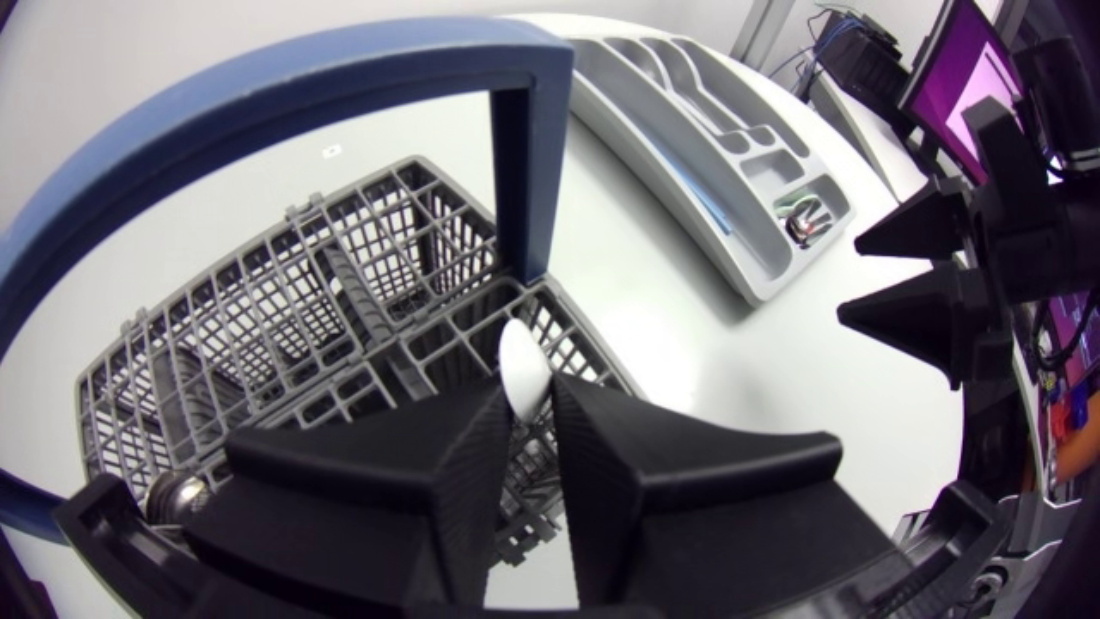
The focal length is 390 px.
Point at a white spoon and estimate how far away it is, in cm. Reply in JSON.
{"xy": [521, 365], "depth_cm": 9.8}
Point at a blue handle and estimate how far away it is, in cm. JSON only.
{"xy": [523, 140], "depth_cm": 8.1}
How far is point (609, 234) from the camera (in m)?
0.313
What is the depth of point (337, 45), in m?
0.042
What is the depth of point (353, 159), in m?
0.322
